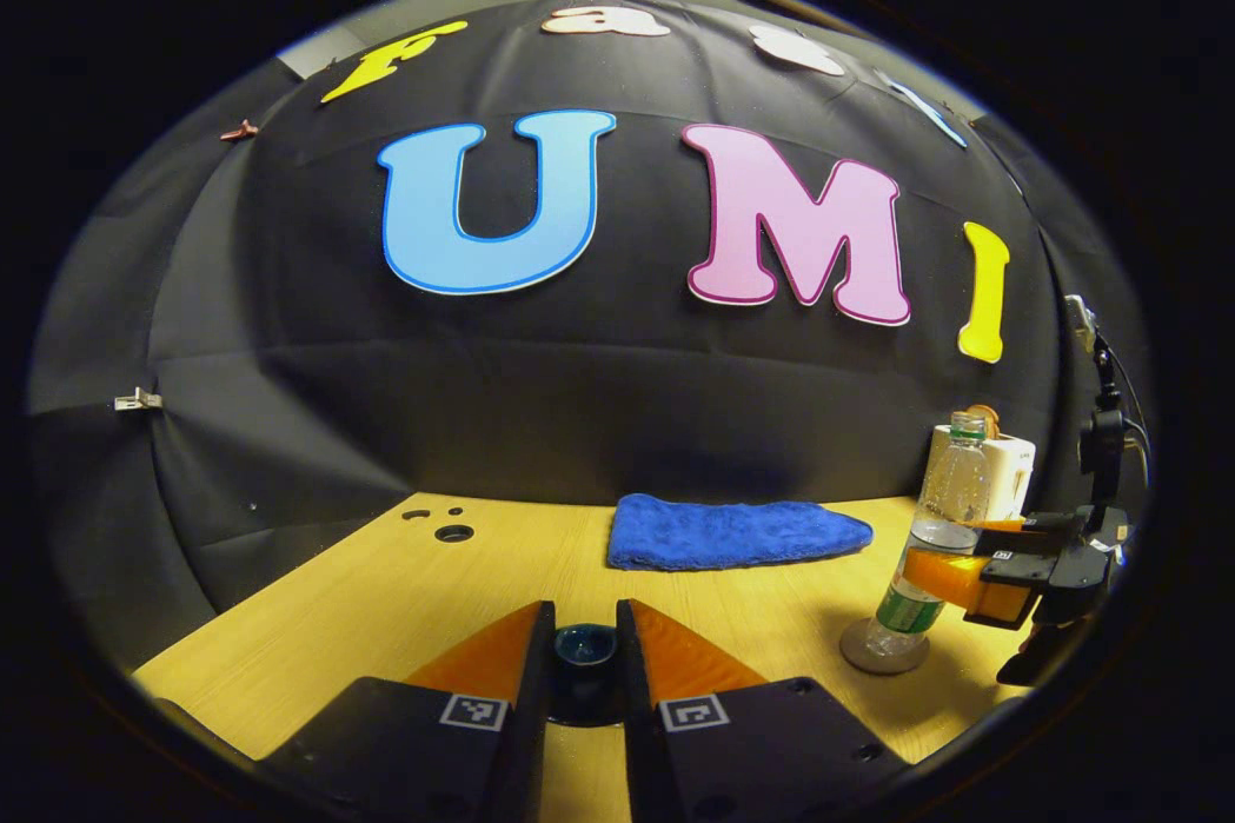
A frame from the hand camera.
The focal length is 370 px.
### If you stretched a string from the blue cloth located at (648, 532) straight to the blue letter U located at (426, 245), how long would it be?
51.3 centimeters

